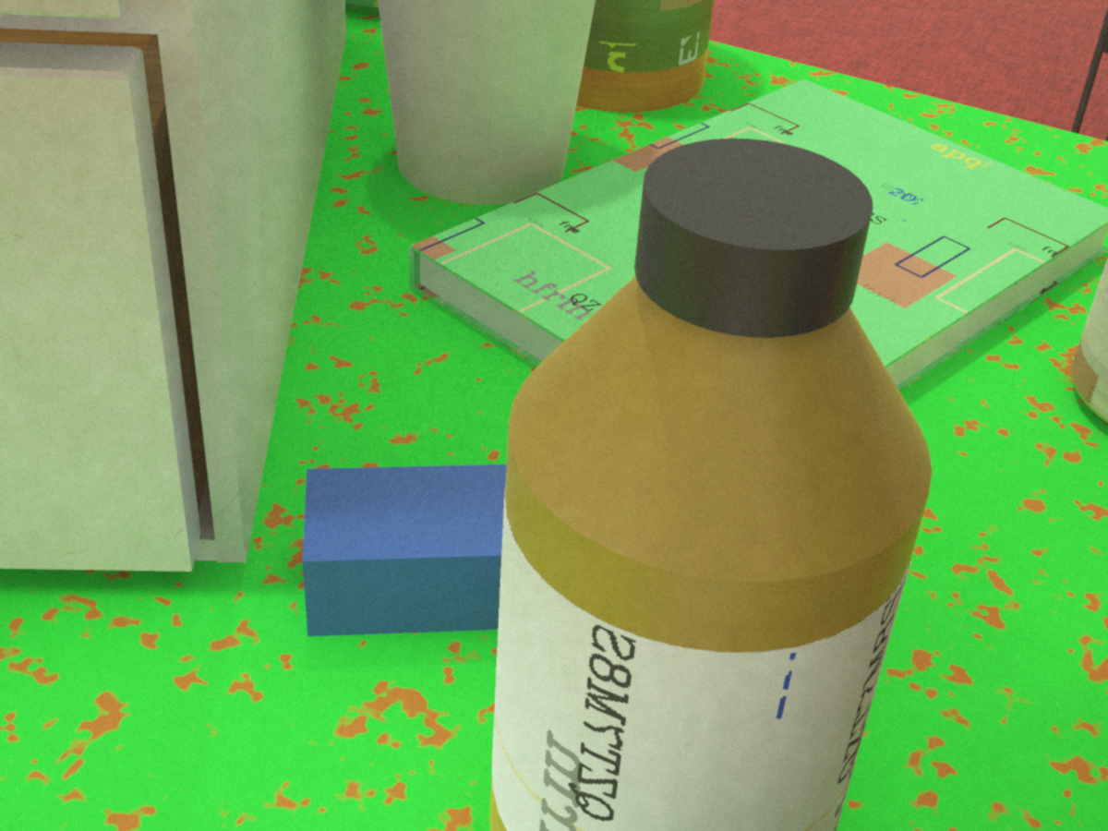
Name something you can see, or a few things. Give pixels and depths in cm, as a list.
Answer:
- bottle (706,518): 19.0 cm

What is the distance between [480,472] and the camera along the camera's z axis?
0.32 metres

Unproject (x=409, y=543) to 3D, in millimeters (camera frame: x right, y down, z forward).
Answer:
(-29, 26, 297)

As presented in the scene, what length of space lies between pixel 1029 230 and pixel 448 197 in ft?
0.58

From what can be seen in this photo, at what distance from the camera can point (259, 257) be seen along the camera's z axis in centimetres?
33.2

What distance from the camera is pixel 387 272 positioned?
16.49 inches

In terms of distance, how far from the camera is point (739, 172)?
0.637ft

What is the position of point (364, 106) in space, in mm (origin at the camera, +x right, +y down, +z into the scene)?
(-65, -107, 504)

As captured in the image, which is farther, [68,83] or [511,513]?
[68,83]

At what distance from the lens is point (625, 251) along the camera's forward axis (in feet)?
1.34

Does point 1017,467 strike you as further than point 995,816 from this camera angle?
Yes

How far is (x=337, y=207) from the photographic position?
447 mm

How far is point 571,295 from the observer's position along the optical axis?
38.9cm

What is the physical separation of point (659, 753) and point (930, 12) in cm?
284.7

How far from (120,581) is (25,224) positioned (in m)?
0.09

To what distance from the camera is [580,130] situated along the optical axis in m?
0.50

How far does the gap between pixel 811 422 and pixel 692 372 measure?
0.055 feet

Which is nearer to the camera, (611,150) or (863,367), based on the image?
(863,367)
